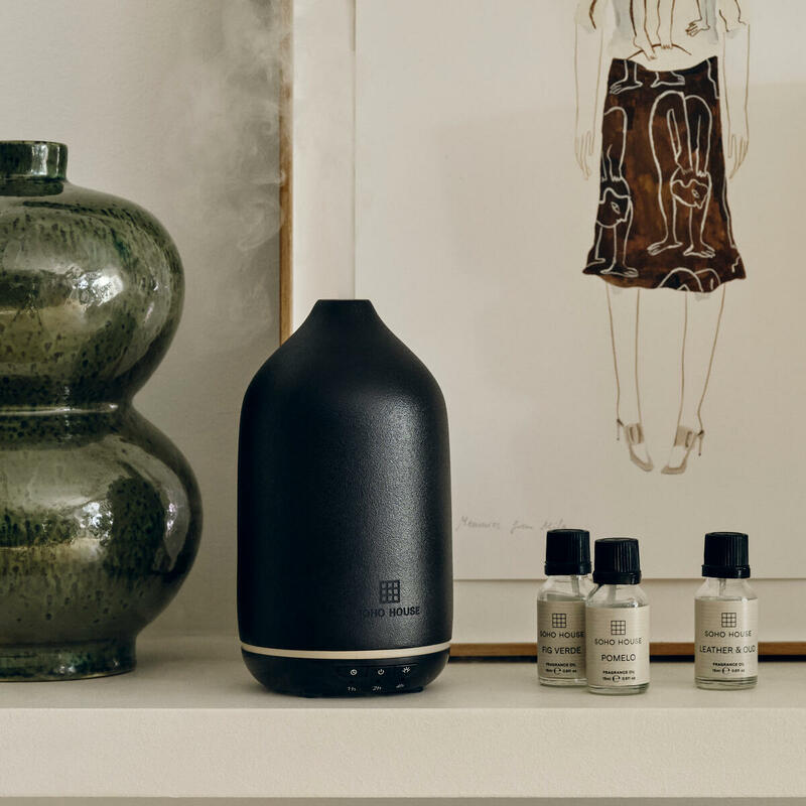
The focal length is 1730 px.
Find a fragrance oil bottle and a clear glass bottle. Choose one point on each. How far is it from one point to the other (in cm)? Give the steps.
Fragrance oil bottle: at (563, 608), depth ≈ 80.5 cm
Clear glass bottle: at (618, 620), depth ≈ 77.9 cm
Gap in the image plane ≈ 2.2 cm
Depth gap = 80.5 - 77.9 = 2.6 cm
Total distance = √(gap in the image plane² + depth gap²) = √(2.2² + 2.6²) = 3.4 cm
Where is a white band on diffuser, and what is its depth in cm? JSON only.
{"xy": [346, 653], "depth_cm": 76.3}
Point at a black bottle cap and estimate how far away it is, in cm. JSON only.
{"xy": [726, 555], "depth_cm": 79.2}
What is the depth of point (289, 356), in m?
0.792
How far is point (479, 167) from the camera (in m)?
0.904
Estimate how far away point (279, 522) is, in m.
0.771
